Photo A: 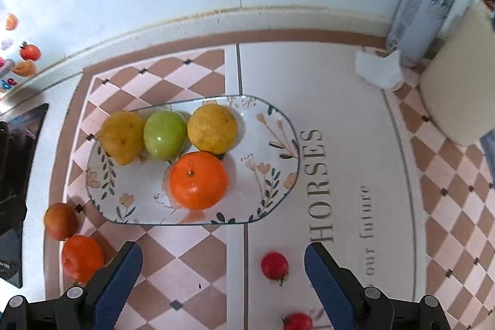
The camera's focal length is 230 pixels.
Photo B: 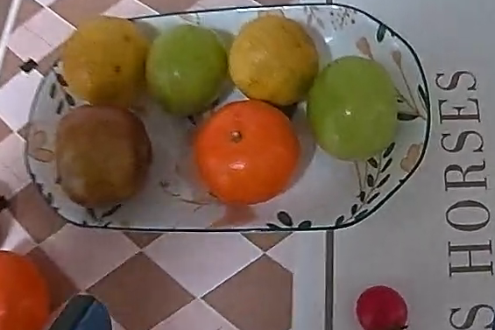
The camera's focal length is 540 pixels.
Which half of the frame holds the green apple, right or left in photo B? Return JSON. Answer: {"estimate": "right"}
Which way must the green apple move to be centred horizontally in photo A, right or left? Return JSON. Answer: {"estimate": "right"}
